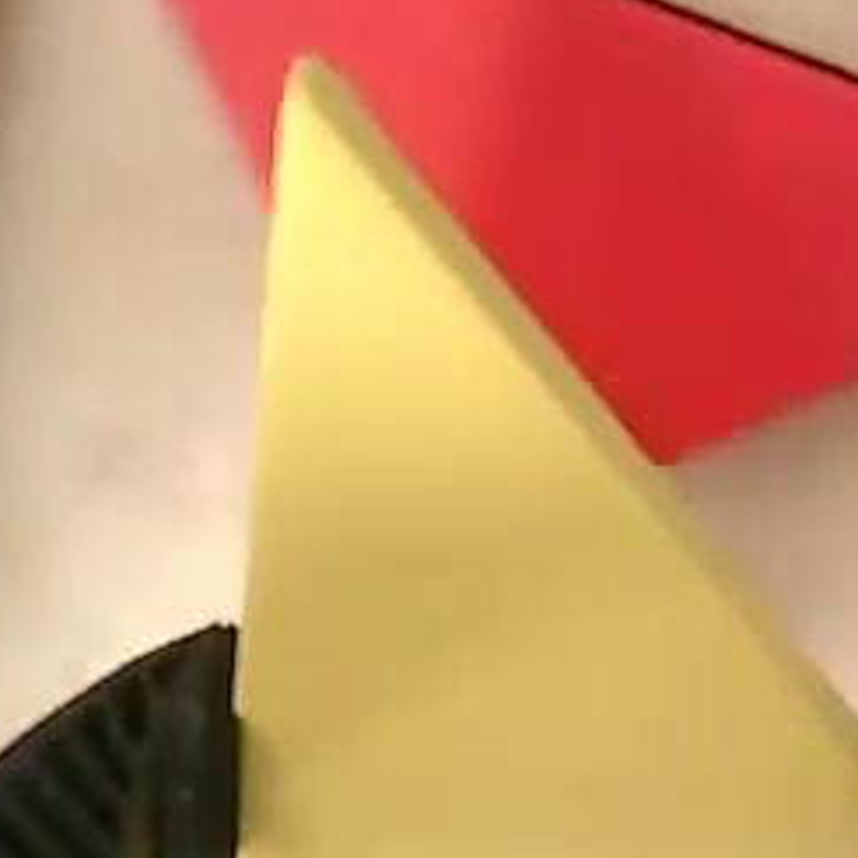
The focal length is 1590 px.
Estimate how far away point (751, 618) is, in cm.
10.5
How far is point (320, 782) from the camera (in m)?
0.11
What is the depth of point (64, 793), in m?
0.10
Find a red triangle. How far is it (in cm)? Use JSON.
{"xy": [740, 229], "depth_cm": 13.2}
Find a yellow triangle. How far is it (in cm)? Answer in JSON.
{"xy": [548, 768], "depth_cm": 11.0}
